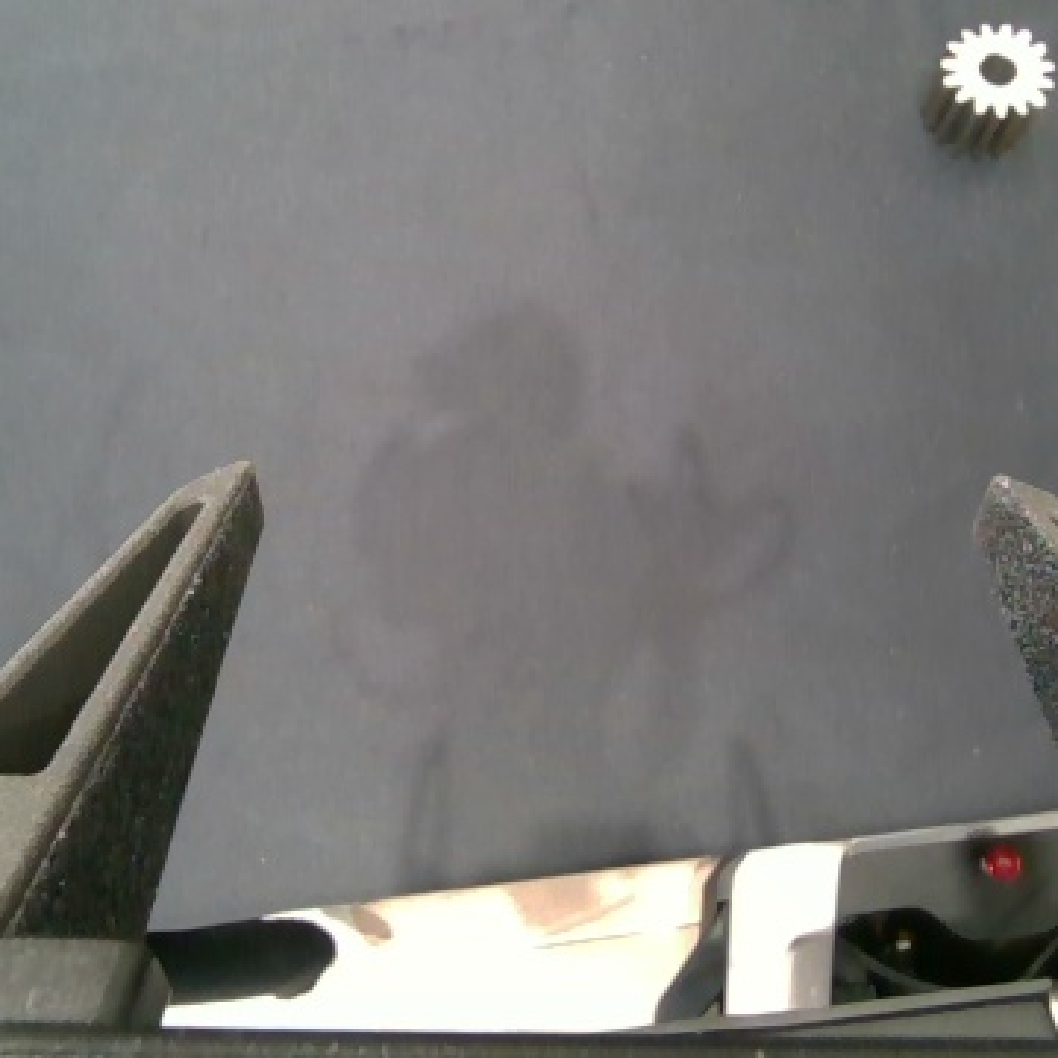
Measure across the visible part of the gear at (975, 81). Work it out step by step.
Real span ≈ 4.0 cm
Edges: (941, 64), (1035, 112)
Span in pixels = √((1035 − 941)² + (112 − 64)²) = 106 px
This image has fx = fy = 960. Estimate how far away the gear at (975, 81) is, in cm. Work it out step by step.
Depth = focal length × real span / span in pixels = 960 × 4.0 / 106 = 36.2 cm
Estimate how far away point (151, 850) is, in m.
0.089
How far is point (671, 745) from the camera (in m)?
0.334
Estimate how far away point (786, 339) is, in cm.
37.0
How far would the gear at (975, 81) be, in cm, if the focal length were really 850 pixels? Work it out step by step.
Depth = focal length × real span / span in pixels = 850 × 4.0 / 106 = 32.1 cm
